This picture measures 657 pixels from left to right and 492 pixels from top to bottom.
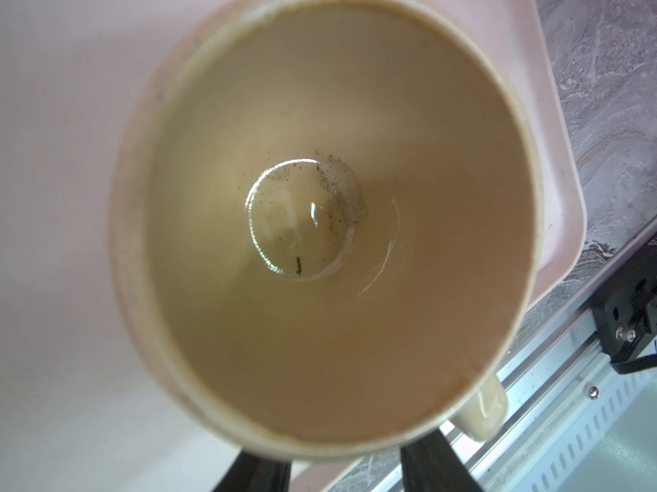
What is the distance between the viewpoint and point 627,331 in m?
0.204

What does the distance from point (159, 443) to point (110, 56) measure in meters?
0.151

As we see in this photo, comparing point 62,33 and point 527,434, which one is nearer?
point 62,33

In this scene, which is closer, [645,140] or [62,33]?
[62,33]

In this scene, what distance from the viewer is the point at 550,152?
0.558ft

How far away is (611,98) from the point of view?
0.190 meters

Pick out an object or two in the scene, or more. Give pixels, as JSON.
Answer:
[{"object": "handle", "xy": [481, 408]}]

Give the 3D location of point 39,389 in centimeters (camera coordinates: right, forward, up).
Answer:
(-11.1, 11.6, -5.2)

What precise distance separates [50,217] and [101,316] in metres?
0.040

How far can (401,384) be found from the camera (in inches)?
2.52

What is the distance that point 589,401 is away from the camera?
0.716 ft

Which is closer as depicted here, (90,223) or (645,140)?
(90,223)

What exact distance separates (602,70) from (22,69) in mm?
322

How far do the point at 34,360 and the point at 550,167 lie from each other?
0.282 metres

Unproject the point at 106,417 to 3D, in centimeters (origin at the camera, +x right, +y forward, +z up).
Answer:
(-9.2, 12.4, -6.7)

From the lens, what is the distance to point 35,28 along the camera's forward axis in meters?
0.103

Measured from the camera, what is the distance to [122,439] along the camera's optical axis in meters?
0.126

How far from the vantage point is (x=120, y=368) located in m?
0.123
